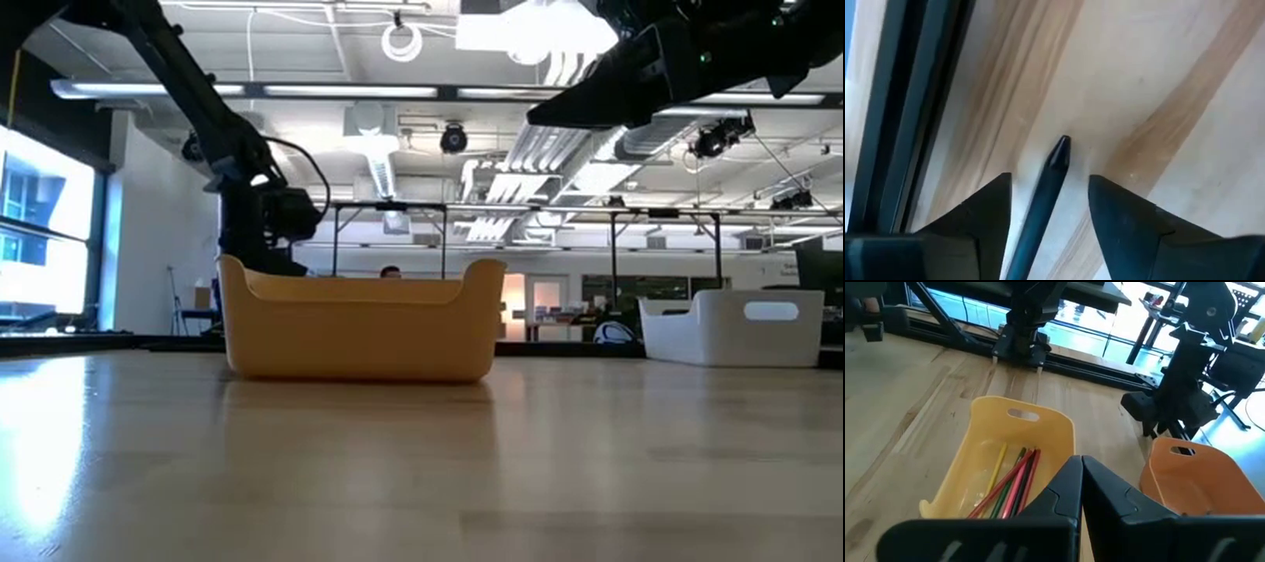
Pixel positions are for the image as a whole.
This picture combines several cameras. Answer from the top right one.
**From this vantage point, how far off is the dark pen at (1045, 187), in centimeters? Answer in a sentence.**
The dark pen at (1045, 187) has a depth from the camera of 11.0 centimeters.

**Estimate the sideways and vertical offset of the dark pen at (1045, 187) from the gripper's line of sight. Measure in centimeters. Answer in a sentence.**
Lining up the fingers on the dark pen at (1045, 187) means moving them 0.4 centimeters left and 0.1 centimeters down.

